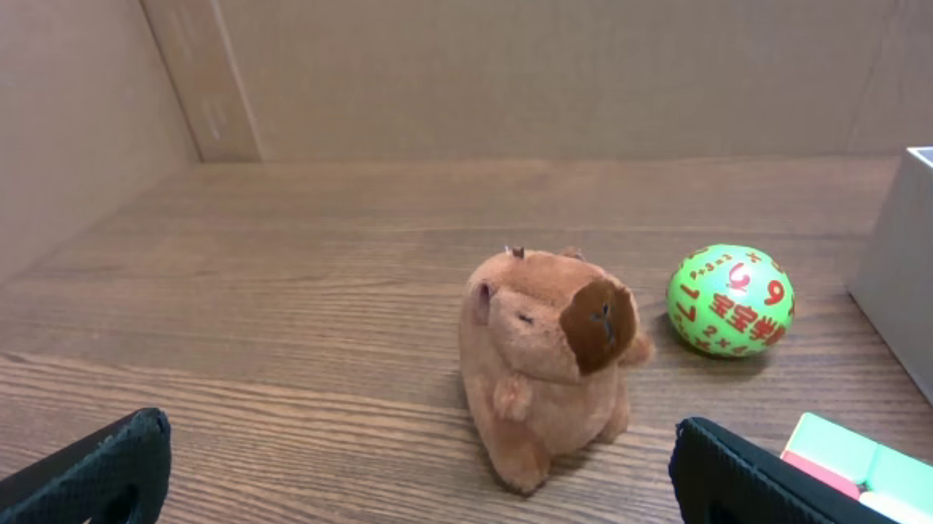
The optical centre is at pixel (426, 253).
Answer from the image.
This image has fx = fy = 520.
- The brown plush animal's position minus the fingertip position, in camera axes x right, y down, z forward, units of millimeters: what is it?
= (53, 1, 115)
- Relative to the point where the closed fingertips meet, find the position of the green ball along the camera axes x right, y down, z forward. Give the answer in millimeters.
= (166, -14, 183)
